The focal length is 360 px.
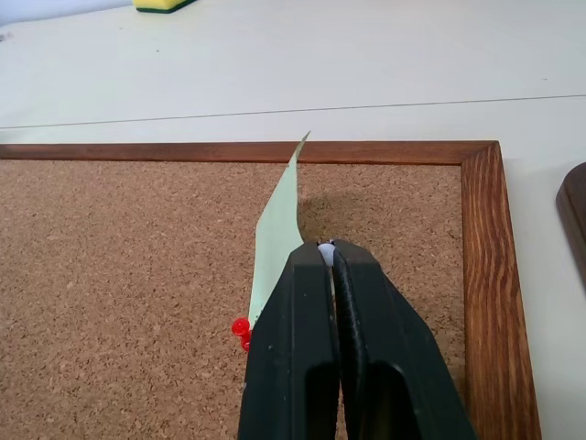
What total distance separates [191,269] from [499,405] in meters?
0.126

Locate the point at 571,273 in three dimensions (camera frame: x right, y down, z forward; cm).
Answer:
(11.1, 2.1, 13.8)

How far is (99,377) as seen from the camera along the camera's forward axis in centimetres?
13.8

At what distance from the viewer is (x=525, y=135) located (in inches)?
7.83

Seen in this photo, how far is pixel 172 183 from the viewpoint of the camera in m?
0.217

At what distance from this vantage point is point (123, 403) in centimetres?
12.9

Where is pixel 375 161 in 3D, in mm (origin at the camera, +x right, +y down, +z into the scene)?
(47, -31, 189)

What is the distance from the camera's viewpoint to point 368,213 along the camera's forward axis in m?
0.167

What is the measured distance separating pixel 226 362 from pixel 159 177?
0.443ft

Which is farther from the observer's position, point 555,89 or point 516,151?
point 555,89

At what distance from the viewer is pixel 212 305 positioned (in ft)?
0.491

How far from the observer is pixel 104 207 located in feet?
0.706

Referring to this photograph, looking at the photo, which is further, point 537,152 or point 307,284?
point 537,152

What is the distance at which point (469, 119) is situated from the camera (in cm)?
22.0

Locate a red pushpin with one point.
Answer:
(240, 331)

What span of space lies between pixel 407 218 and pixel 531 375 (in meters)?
0.074

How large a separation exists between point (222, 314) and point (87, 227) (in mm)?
111

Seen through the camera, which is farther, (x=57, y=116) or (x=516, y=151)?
(x=57, y=116)
